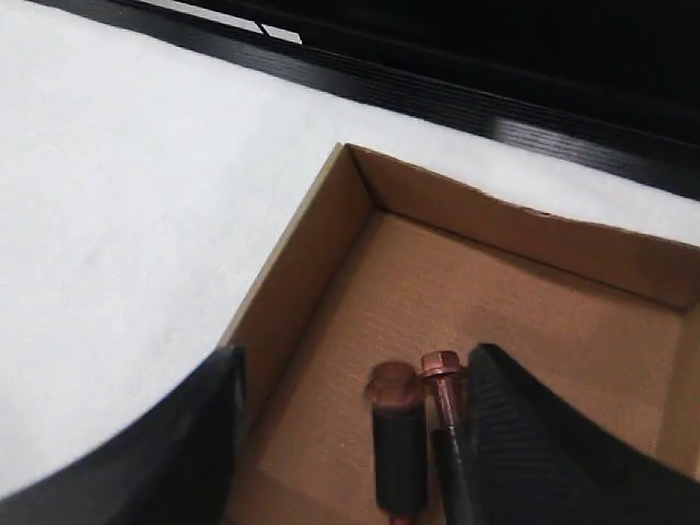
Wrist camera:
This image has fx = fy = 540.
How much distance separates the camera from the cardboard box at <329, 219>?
22.3 cm
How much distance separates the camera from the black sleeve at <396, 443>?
17.8 cm
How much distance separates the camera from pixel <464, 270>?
23.3 cm
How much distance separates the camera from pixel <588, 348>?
20.8 cm
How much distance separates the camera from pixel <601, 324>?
21.1 cm
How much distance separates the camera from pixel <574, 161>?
25.2 cm
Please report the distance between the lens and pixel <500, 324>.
22.0 cm
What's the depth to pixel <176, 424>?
8.4 cm
